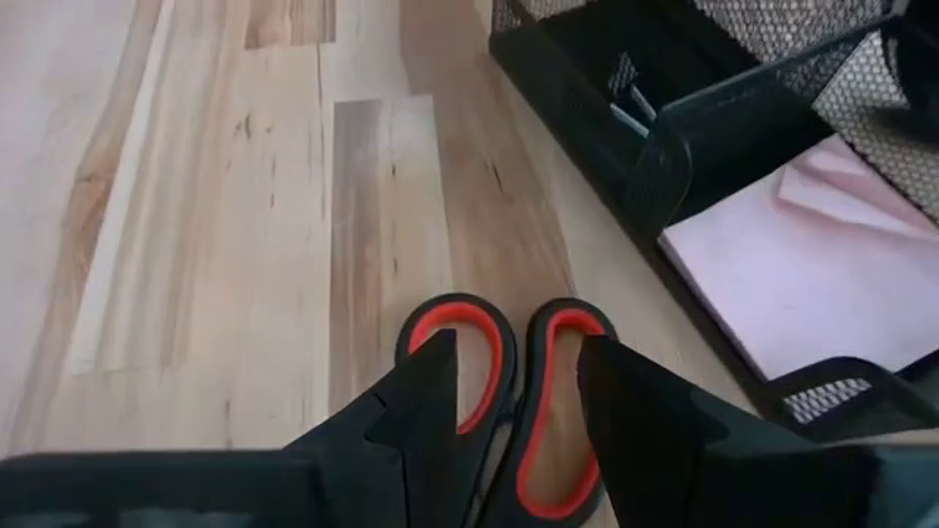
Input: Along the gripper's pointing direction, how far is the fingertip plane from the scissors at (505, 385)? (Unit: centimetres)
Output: about 2.7 centimetres
